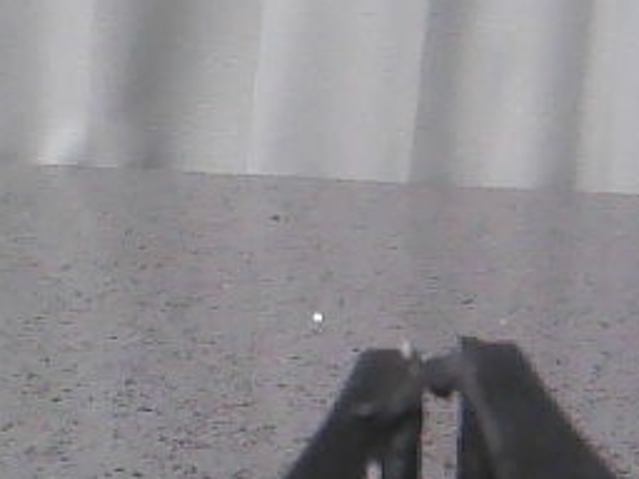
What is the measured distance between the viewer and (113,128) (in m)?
0.713

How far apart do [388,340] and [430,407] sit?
5.7cm

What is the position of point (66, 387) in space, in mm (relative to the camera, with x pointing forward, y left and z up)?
(433, 85, -49)

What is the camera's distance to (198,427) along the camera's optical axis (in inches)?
15.96

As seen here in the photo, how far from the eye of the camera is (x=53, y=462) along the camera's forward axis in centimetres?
38.4

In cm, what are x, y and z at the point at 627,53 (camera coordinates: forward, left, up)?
(66.7, -17.1, 10.3)

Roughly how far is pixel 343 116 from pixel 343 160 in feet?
0.085

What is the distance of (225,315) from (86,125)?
0.251 m

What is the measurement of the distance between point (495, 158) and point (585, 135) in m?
0.053

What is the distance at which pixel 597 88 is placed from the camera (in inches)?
26.79

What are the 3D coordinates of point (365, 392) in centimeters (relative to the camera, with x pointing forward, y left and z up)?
(10.6, -0.4, -1.3)

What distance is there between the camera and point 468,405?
10.5 cm

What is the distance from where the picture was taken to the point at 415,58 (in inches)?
26.68

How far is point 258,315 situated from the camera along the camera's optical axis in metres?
0.498

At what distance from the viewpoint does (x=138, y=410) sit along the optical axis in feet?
1.368

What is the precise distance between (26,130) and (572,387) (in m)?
0.399

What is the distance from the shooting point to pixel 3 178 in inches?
27.11
